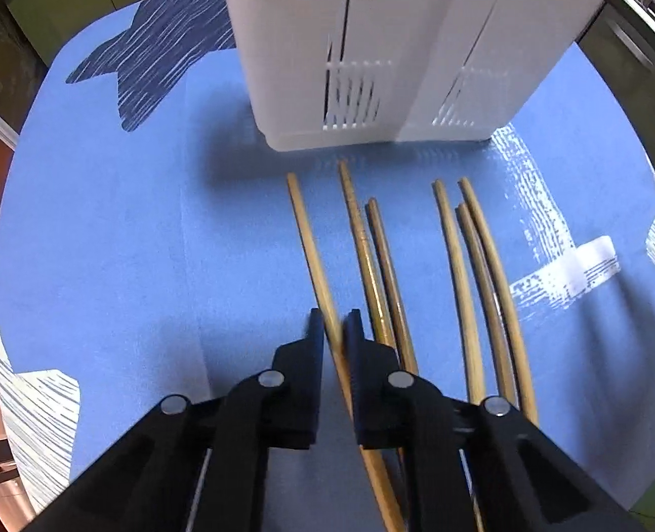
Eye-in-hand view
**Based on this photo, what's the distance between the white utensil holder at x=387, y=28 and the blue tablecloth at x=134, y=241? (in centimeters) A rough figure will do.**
15 cm

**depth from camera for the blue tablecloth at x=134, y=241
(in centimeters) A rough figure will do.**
14 cm

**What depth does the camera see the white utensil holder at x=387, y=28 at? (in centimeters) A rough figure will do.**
8 cm

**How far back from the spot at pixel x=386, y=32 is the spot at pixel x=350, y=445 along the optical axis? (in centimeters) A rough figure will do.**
4 cm

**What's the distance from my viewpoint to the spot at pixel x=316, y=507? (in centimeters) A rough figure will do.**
11 cm

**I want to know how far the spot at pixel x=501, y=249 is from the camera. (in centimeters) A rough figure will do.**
15 cm

